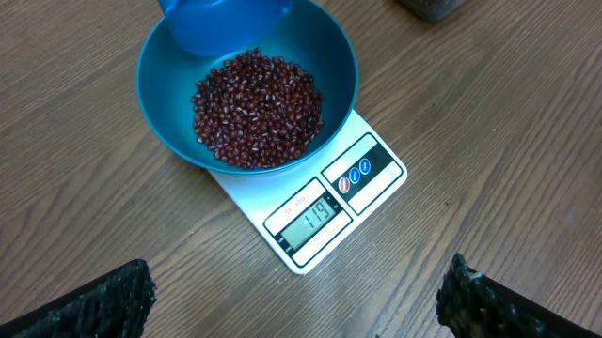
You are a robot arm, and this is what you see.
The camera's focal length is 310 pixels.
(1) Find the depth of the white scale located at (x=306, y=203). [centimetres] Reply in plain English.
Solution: That's 28.9 centimetres.
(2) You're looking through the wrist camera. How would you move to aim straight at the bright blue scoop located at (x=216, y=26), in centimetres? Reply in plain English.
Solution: Move 7.8 centimetres to the left and 6.8 centimetres up to align with the bright blue scoop located at (x=216, y=26).
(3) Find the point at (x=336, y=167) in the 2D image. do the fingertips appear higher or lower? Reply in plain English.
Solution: The fingertips are lower in the 2D image.
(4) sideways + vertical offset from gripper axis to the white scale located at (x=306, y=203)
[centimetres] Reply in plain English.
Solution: The sideways and vertical offset from the gripper's axis to the white scale located at (x=306, y=203) is 0.4 centimetres to the right and 8.3 centimetres down.
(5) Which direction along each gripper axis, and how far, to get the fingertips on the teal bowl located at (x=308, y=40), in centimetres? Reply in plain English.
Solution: You'd move 0.5 centimetres to the right, 5.5 centimetres up and 23.8 centimetres forward.
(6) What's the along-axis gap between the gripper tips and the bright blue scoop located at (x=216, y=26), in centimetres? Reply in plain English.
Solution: Close to 23.4 centimetres.
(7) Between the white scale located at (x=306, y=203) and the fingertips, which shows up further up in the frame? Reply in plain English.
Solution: The white scale located at (x=306, y=203) is further up in the frame.
